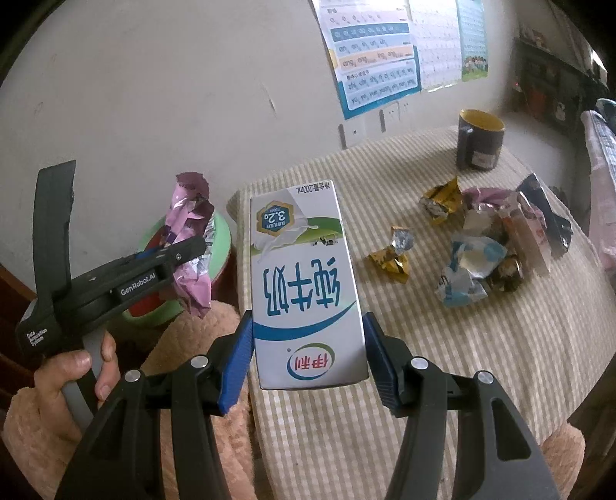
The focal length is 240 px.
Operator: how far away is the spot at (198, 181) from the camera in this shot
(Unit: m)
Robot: 0.205 m
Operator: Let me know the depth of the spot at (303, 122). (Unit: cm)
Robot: 55.1 cm
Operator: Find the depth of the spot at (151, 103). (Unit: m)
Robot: 0.319 m
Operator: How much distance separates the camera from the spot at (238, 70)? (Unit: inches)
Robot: 14.7 in
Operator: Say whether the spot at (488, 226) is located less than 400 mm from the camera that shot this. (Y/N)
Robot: Y
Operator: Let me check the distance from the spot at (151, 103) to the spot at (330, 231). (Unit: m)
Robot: 0.487 m
